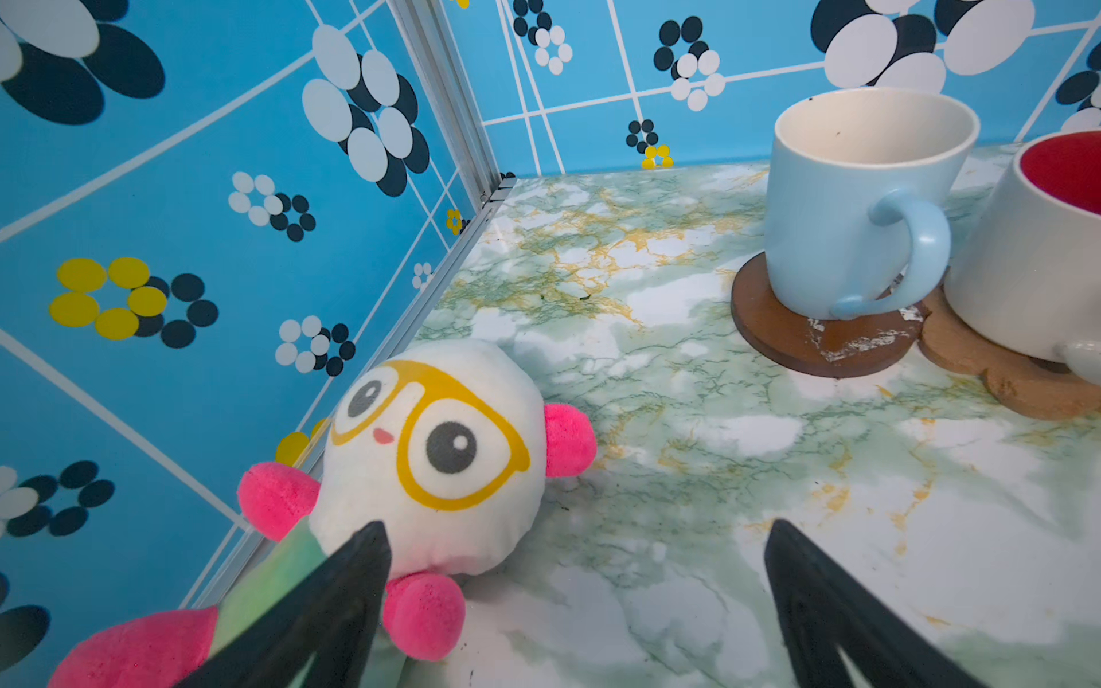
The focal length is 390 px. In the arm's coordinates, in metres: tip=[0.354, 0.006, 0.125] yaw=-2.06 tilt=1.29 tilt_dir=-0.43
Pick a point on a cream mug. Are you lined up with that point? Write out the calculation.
Cream mug: at (1022, 282)
Spot straight below the gripper: (622, 643)
Gap right in the image ~ 0.218 m
Gap up in the image ~ 0.116 m
Image right, in the arm's axes = (cos(yaw), sin(yaw)) = (cos(-2.06), sin(-2.06)) = (-0.470, -0.883)
Image up, in the arm's axes = (-sin(yaw), cos(yaw)) = (0.883, -0.470)
Move = gap right * image right + gap up * image up = 0.218 * (-0.470, -0.883) + 0.116 * (0.883, -0.470) = (0.000, -0.247) m
New position = tip + move = (0.354, 0.006) + (0.000, -0.247) = (0.354, -0.241) m
Length of the move = sqrt(0.000**2 + (-0.247)**2) = 0.247 m
Lined up (within 0.02 m)? 0.247 >= 0.02, so no
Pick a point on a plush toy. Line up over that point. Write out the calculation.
Plush toy: at (445, 448)
Spot straight below the gripper: (622, 643)
Gap right in the image ~ -0.064 m
Gap up in the image ~ 0.053 m
Image right, in the arm's axes = (cos(yaw), sin(yaw)) = (cos(-2.06), sin(-2.06)) = (-0.470, -0.883)
Image up, in the arm's axes = (-sin(yaw), cos(yaw)) = (0.883, -0.470)
Move = gap right * image right + gap up * image up = -0.064 * (-0.470, -0.883) + 0.053 * (0.883, -0.470) = (0.077, 0.032) m
New position = tip + move = (0.354, 0.006) + (0.077, 0.032) = (0.431, 0.038) m
Length of the move = sqrt(0.077**2 + 0.032**2) = 0.083 m
Already lined up (within 0.02 m)? 0.083 >= 0.02, so no
